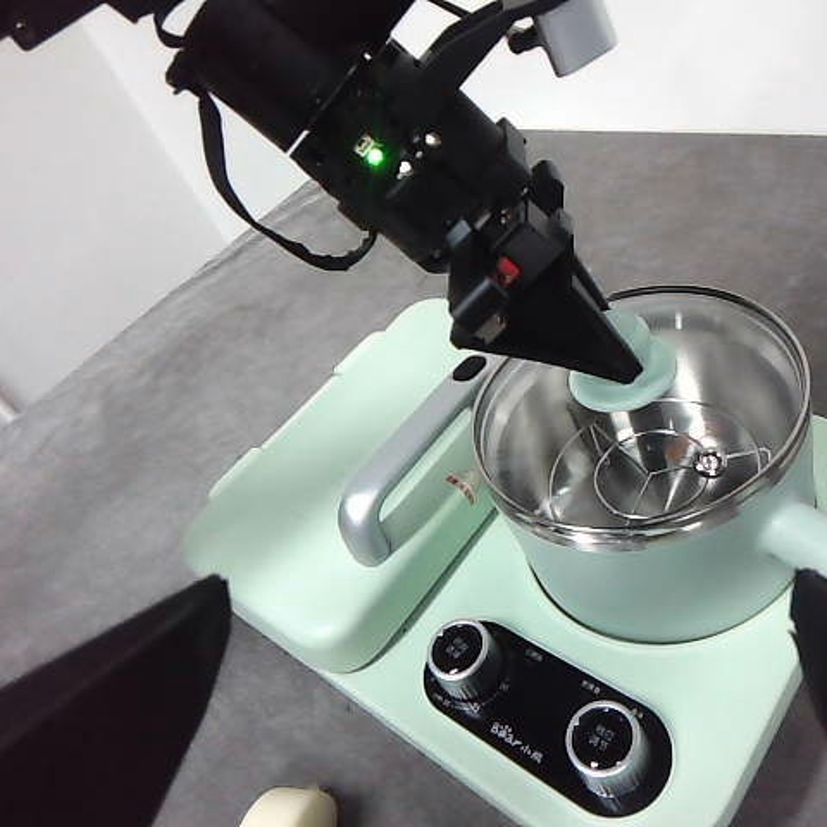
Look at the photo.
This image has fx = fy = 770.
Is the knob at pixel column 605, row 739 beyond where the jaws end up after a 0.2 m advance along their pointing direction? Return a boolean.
False

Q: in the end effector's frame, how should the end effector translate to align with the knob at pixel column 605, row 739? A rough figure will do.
Right: 0.04 m, down: 0.17 m

